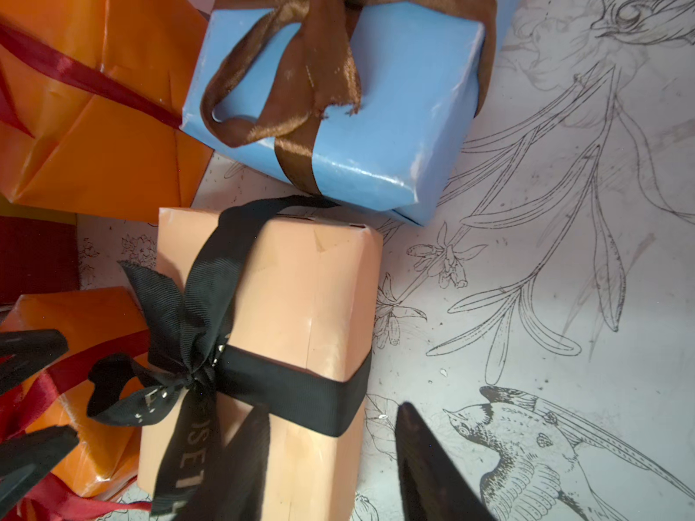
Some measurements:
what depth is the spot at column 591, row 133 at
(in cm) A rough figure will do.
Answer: Around 17 cm.
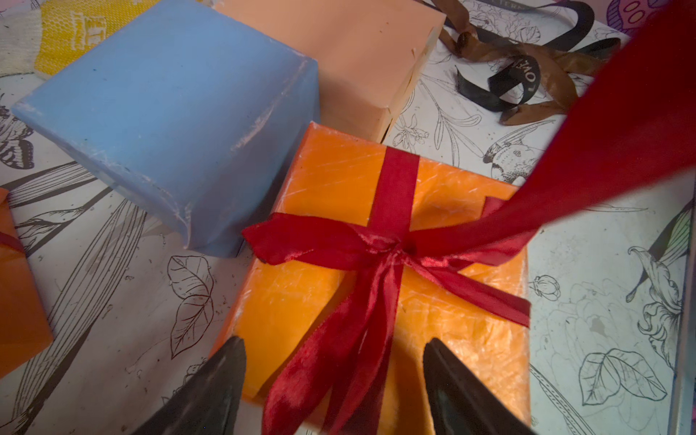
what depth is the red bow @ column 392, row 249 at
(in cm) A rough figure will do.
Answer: Around 10 cm.
